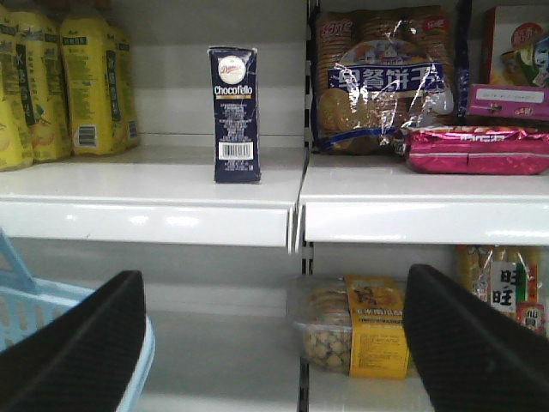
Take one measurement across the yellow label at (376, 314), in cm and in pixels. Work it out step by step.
Real size ≈ 15.1 cm
Endpoints: (375, 276), (379, 377)
Size in pixels = √((379 − 375)² + (377 − 276)²) = 101 px
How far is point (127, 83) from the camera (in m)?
0.627
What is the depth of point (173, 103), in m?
0.664
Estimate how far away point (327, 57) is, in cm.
55.1
